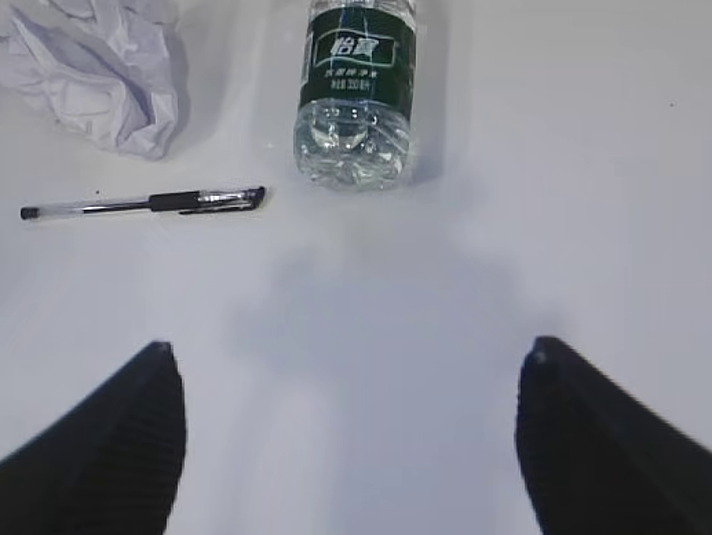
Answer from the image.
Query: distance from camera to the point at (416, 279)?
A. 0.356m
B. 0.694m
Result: A.
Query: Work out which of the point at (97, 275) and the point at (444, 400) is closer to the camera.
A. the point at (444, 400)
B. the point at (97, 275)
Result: A.
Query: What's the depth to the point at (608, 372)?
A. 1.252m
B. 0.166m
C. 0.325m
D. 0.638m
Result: C.
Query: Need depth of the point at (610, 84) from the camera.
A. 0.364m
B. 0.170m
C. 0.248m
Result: A.
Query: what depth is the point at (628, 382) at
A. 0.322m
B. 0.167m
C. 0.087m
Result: A.
